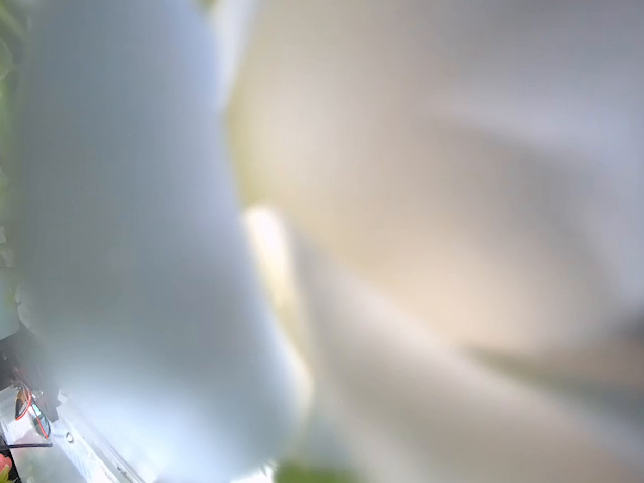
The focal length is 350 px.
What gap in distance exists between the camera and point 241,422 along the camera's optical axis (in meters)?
0.148

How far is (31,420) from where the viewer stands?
0.365 m

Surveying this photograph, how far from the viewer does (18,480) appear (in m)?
0.678

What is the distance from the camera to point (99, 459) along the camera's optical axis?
0.941ft

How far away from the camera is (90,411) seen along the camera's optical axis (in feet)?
0.904

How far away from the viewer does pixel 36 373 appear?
0.327 metres

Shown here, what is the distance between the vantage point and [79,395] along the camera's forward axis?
0.934 feet

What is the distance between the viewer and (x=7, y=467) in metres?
0.670

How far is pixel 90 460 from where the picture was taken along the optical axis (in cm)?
30.4

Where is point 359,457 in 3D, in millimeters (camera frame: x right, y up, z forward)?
(11, -62, 116)
